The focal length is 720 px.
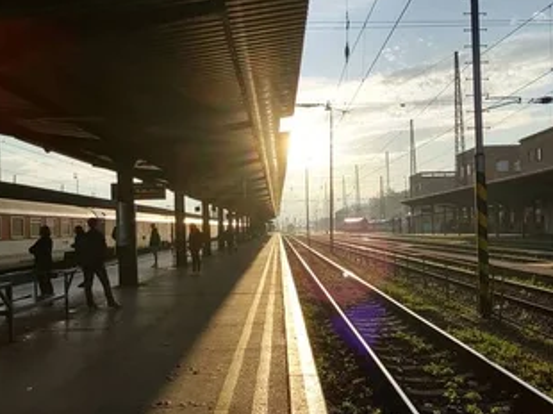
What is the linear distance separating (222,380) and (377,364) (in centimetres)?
216

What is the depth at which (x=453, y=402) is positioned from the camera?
24.2ft

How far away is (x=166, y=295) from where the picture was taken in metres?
16.8

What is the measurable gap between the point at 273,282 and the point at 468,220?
56.1 meters

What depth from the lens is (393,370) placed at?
29.6 feet

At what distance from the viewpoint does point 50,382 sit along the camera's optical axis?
24.4ft

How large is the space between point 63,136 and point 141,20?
33.5ft

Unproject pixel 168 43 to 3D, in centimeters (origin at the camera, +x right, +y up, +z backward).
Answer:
(-164, 250, -1115)

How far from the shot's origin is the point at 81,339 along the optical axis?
10262 mm

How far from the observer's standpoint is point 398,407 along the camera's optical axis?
6.98 m

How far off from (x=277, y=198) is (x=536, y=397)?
218 feet

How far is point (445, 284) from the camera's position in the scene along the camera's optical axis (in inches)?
723

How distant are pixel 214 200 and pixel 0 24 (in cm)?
4349

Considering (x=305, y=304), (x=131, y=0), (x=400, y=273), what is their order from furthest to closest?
1. (x=400, y=273)
2. (x=305, y=304)
3. (x=131, y=0)

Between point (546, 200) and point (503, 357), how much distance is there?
41.2 metres

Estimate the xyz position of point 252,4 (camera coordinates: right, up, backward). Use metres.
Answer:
(-0.31, 2.65, -9.44)

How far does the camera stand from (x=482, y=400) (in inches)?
289

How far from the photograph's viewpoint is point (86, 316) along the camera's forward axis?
12861mm

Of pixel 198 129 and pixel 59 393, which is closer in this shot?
pixel 59 393

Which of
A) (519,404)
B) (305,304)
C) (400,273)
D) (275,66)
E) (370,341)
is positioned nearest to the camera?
(519,404)

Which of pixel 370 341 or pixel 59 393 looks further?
pixel 370 341

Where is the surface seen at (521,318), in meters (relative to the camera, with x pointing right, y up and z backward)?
(4.62, -2.10, -13.25)

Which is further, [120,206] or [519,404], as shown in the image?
[120,206]
